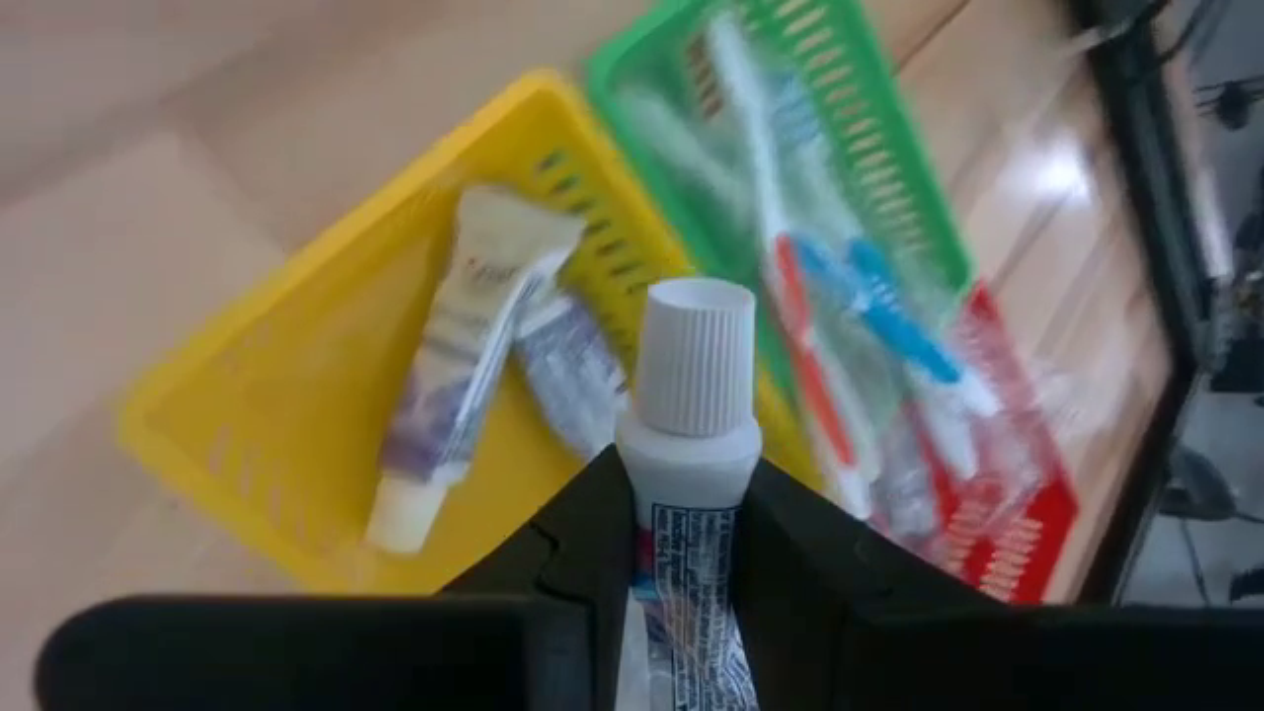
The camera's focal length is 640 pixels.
Prompt: Width across the white cap seen at (409, 500), please. Give it in mm.
Response: 16

